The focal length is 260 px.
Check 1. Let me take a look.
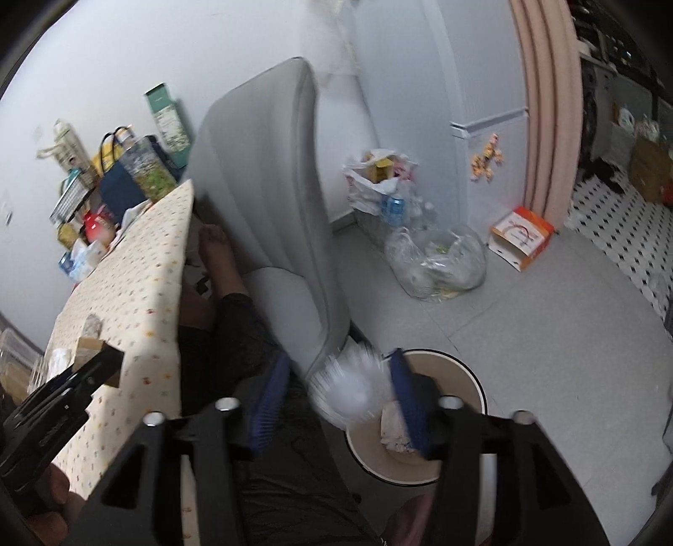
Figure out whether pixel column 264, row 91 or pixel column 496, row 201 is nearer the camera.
pixel column 264, row 91
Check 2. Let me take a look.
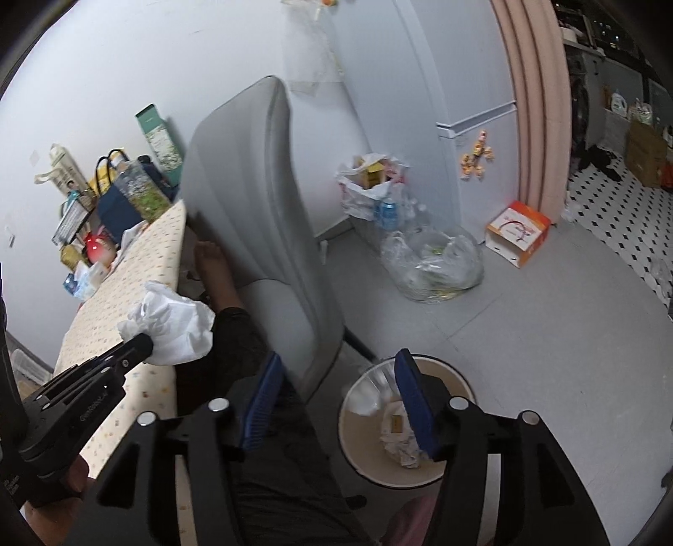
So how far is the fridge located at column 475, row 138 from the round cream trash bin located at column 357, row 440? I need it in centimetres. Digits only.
91.4
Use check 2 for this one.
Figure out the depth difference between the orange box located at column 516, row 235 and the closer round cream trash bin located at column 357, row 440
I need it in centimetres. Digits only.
39.4
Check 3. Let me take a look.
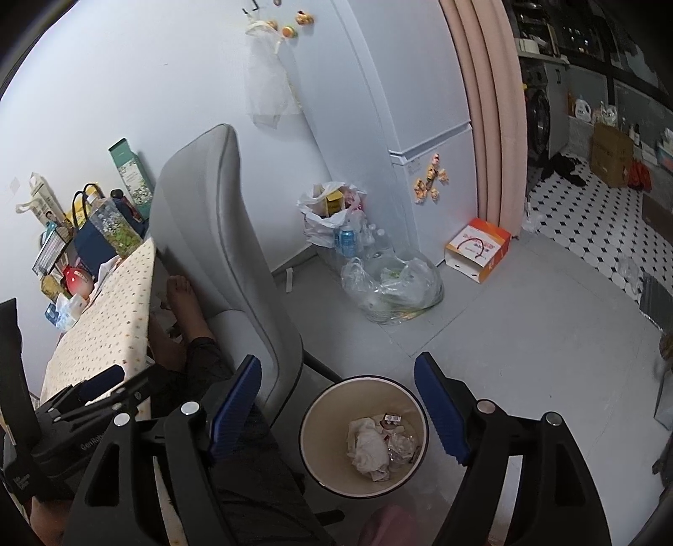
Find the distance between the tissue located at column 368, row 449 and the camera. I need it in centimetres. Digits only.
56.4
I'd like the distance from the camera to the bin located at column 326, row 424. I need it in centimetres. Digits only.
51.9
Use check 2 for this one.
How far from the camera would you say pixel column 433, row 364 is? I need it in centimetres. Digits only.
42.3
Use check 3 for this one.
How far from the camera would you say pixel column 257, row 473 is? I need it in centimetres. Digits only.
30.5
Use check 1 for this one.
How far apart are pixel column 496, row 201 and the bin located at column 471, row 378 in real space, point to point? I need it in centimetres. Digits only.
80.4
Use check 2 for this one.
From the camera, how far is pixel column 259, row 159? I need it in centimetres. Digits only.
30.1
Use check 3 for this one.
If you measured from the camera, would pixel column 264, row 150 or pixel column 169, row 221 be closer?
pixel column 169, row 221
